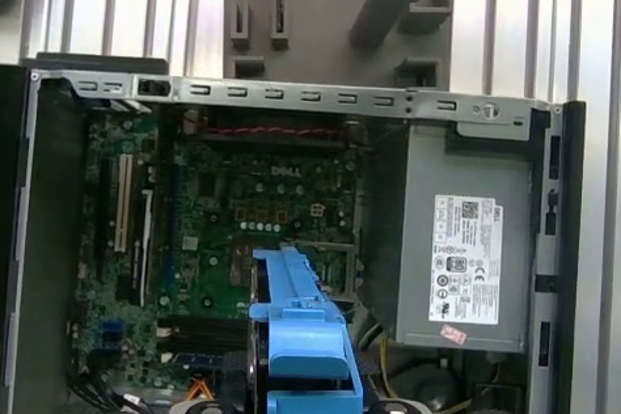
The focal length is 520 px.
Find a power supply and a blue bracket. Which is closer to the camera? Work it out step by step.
Power supply: pixel (463, 249), depth ≈ 32.0 cm
Blue bracket: pixel (301, 367), depth ≈ 12.1 cm
Depths: 12.1 < 32.0
Closer: blue bracket
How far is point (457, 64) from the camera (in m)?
0.485
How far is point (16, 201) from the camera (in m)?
0.316
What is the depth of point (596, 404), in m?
0.470
